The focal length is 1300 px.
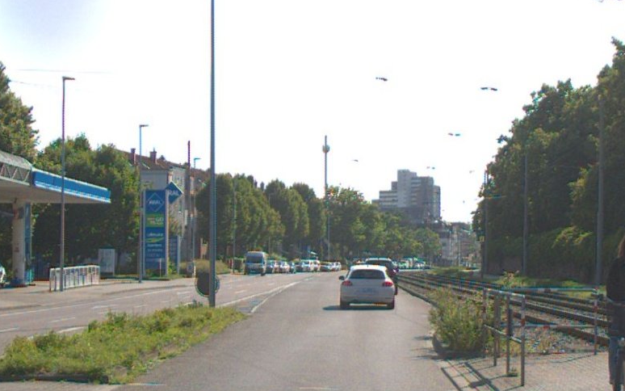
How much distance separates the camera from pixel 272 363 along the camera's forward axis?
1878 cm

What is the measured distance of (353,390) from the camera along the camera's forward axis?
49.9 ft

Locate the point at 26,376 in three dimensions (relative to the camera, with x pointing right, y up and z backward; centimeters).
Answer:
(-351, -211, -1587)

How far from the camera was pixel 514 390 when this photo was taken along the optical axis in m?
15.1

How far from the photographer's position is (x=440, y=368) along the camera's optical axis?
18.4 metres

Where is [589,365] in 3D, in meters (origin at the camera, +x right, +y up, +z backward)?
(3.82, -2.24, -17.95)

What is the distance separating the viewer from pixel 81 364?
16.0m

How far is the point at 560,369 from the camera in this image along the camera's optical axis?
17.5 m

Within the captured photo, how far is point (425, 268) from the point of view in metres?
54.3

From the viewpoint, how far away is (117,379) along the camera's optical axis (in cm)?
1592

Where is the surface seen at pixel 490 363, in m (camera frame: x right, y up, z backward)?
(2.57, -2.32, -18.80)

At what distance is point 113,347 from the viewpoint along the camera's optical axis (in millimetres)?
18494
